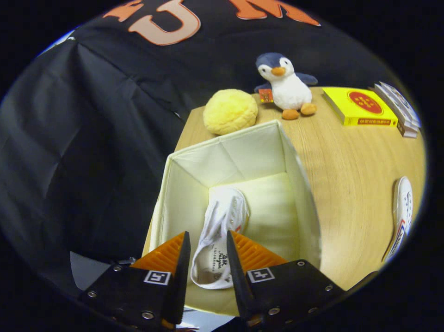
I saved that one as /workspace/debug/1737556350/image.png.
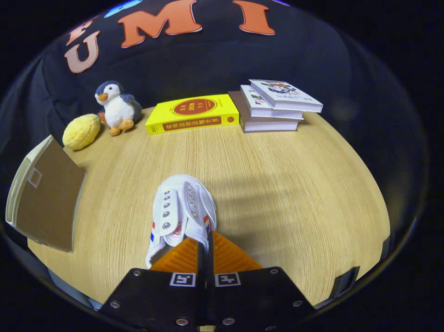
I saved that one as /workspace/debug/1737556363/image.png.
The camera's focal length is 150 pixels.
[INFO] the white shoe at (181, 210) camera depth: 15 cm.
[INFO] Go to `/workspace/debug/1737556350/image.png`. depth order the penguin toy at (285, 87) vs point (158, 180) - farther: Point (158, 180).
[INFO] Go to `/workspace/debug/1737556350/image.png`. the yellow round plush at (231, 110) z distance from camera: 37 cm.
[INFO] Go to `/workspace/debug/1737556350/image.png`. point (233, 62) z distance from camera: 51 cm.
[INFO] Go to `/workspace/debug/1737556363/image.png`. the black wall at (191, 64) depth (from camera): 49 cm.
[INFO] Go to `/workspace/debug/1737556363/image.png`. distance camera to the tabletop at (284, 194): 25 cm.
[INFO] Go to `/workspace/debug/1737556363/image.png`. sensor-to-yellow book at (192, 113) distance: 40 cm.
